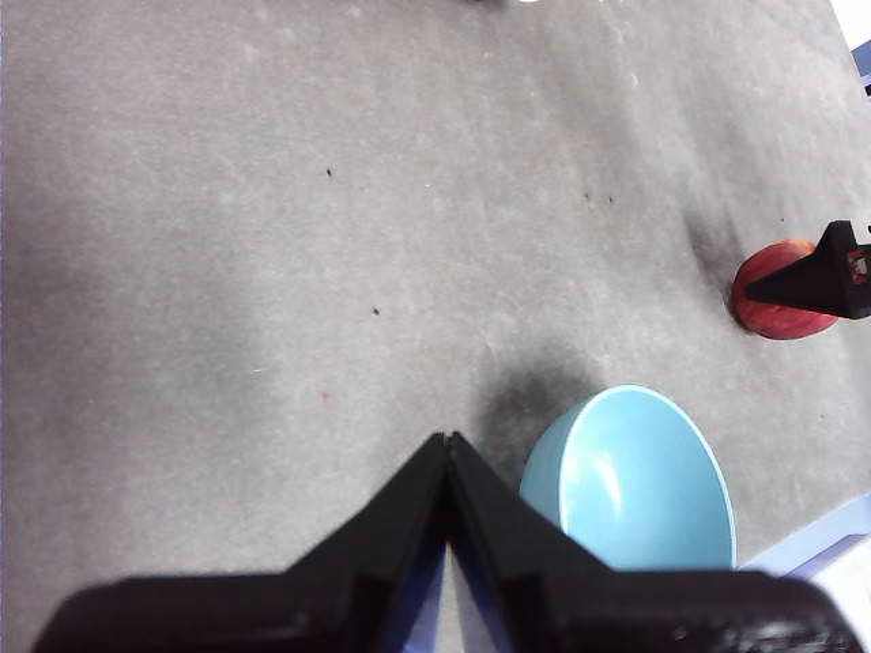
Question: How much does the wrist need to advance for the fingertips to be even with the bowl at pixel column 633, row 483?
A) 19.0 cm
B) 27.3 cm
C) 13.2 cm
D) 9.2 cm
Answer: A) 19.0 cm

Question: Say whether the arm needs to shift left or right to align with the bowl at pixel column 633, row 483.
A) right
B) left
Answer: A) right

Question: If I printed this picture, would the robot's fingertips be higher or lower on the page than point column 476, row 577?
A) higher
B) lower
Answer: A) higher

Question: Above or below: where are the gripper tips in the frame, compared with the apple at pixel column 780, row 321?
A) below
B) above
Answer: A) below

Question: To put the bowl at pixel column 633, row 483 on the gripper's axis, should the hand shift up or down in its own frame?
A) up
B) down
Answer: B) down

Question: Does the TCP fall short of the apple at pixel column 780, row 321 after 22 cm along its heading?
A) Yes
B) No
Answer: A) Yes

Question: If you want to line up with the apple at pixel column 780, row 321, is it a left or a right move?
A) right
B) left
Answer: A) right

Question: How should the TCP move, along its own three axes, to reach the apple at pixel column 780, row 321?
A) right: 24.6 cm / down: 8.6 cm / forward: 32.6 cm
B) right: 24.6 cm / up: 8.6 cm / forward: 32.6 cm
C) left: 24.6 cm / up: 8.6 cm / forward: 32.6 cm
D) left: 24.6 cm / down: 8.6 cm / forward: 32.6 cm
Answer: A) right: 24.6 cm / down: 8.6 cm / forward: 32.6 cm

